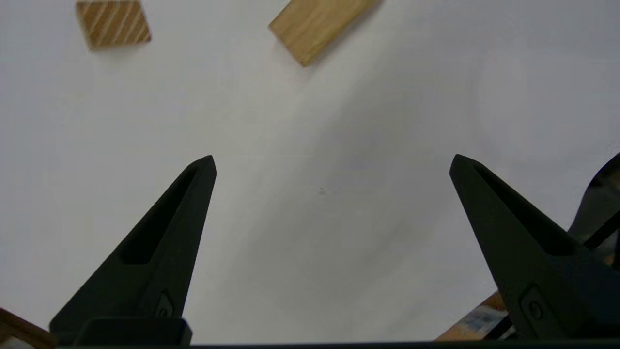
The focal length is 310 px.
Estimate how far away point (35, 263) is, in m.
0.31
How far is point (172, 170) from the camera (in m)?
0.24
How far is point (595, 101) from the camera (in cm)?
18.7
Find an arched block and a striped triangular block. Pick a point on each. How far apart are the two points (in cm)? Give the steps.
Arched block: pixel (322, 24), depth ≈ 16.4 cm
Striped triangular block: pixel (113, 23), depth ≈ 20.5 cm
Difference in the image plane ≈ 13.9 cm
Depth difference = 20.5 − 16.4 = 4.1 cm
Straight-line distance = √(difference in the image plane² + depth difference²) = √(13.9² + 4.1²) = 14.5 cm
